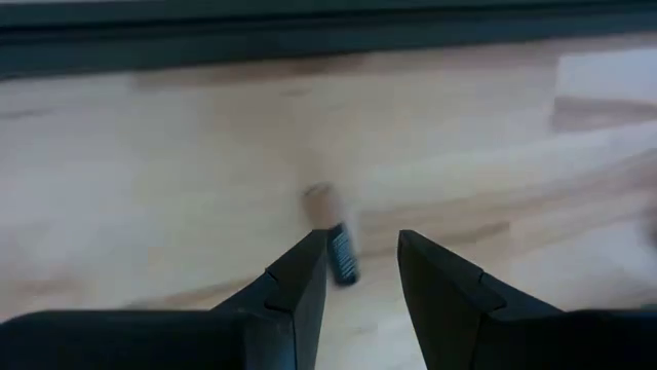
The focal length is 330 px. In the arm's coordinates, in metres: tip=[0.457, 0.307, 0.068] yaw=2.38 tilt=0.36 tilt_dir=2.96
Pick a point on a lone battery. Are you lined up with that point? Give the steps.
Lone battery: at (336, 231)
Where the gripper would land: (324, 216)
Offset right in the picture ≈ 0.005 m
Offset up in the picture ≈ -0.007 m
Picture right, in the arm's axes = (cos(yaw), sin(yaw)) = (cos(2.38), sin(2.38)) = (-0.724, 0.690)
Picture up, in the arm's axes = (-sin(yaw), cos(yaw)) = (-0.690, -0.724)
Move = offset right · picture right + offset up · picture up = 0.005 · (-0.724, 0.690) + (-0.007) · (-0.690, -0.724) = (0.001, 0.009) m
Goal = tip + move = (0.457, 0.307) + (0.001, 0.009) = (0.458, 0.316) m
Distance to move = √(0.001² + 0.009²) = 0.009 m
Lined up (within 0.02 m)? 0.009 < 0.02, so yes
